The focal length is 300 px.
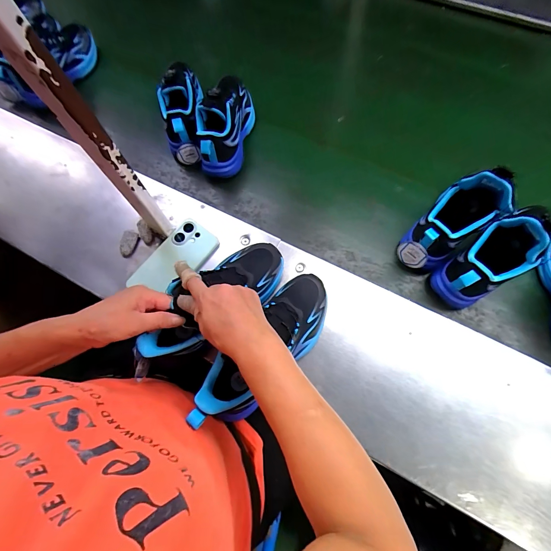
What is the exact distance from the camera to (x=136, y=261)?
0.532 m

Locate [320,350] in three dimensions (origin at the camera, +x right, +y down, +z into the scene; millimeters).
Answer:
(70, 118, 468)

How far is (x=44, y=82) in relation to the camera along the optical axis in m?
0.257

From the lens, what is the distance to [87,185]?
58.6cm

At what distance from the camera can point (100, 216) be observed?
0.558 m

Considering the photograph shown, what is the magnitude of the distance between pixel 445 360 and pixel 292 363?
29.0 centimetres

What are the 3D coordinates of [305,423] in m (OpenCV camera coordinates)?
(0.026, 0.129, 0.260)

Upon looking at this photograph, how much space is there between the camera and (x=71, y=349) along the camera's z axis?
333 millimetres

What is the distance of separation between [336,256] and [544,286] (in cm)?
34.5

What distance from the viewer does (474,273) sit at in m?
0.412

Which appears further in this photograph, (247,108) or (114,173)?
(247,108)

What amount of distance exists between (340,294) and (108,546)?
16.29 inches

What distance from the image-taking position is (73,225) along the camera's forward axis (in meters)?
0.557

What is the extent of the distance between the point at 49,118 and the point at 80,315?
1.928ft

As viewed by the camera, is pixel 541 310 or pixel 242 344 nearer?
pixel 242 344

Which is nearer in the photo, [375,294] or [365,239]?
[375,294]

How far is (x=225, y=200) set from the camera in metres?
0.599

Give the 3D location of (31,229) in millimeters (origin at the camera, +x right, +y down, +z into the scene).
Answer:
(-455, -86, 559)

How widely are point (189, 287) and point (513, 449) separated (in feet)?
1.600

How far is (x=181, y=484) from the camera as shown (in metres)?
0.211

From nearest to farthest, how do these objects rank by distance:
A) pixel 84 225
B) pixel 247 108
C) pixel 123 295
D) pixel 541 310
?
pixel 123 295 < pixel 541 310 < pixel 84 225 < pixel 247 108

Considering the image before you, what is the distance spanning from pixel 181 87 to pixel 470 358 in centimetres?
67.3

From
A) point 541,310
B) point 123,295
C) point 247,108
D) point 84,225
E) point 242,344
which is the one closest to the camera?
point 242,344
